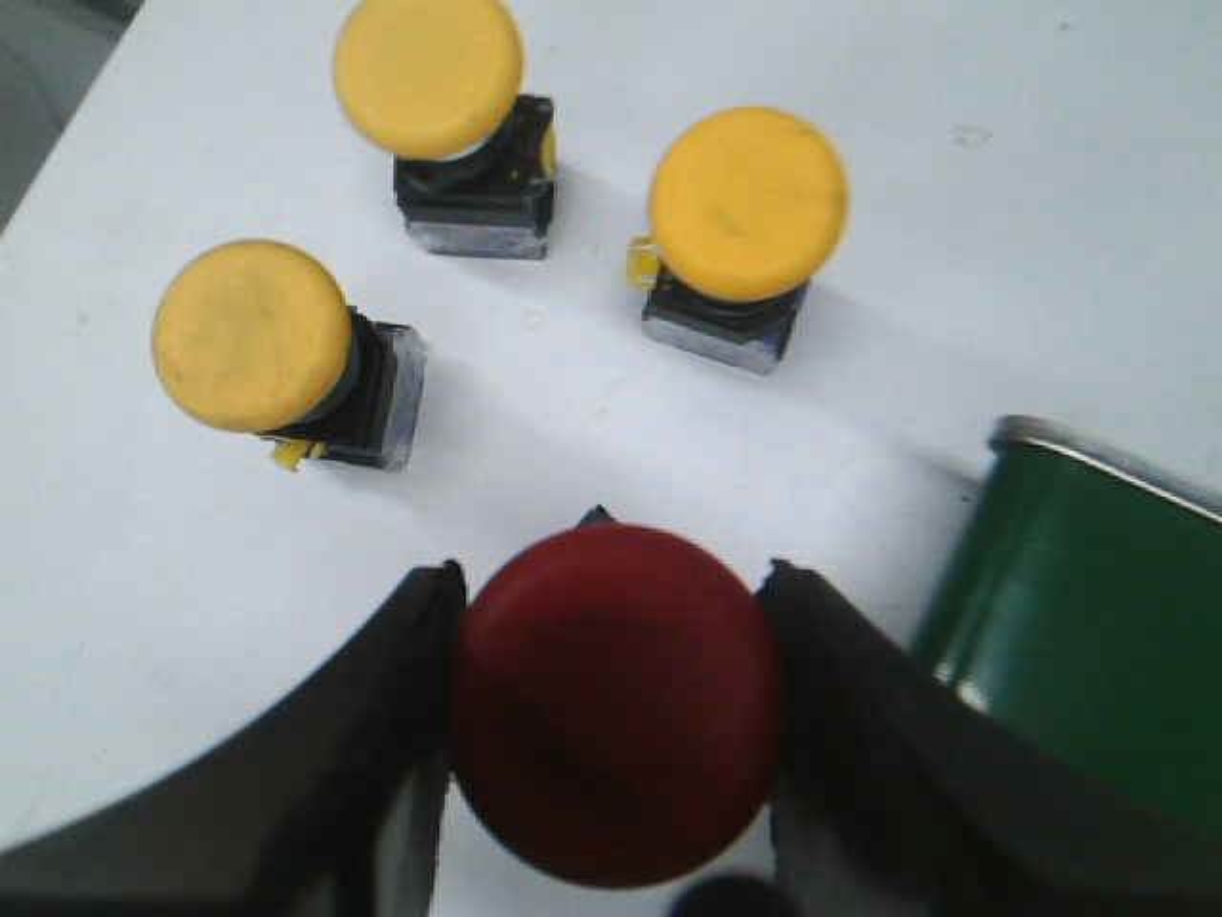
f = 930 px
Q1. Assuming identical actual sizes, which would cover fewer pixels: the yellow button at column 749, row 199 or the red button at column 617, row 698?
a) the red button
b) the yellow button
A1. b

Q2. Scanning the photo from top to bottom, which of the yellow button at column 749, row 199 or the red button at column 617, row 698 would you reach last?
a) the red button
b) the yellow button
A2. a

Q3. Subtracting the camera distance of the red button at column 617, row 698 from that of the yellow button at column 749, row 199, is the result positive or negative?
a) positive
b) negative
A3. a

